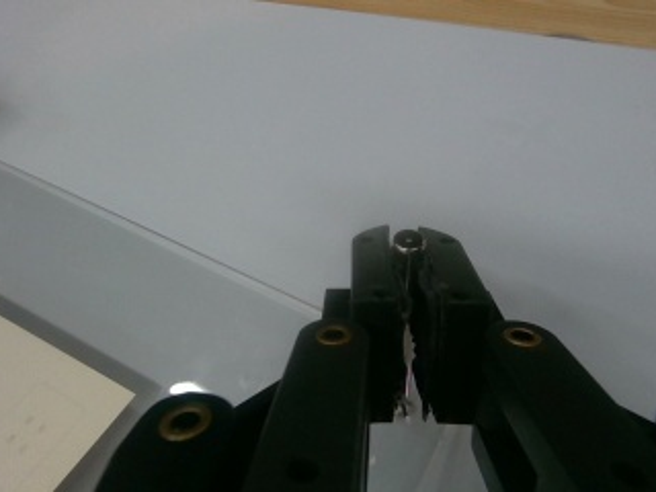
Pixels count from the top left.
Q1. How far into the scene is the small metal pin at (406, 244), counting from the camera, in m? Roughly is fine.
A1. 0.10 m

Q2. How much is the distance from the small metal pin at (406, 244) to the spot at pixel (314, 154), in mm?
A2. 111 mm

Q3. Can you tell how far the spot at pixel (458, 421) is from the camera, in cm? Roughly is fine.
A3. 8 cm

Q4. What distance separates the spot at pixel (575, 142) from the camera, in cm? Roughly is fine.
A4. 17 cm

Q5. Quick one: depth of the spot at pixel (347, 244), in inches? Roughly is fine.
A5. 7 in

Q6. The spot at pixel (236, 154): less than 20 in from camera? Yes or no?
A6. yes

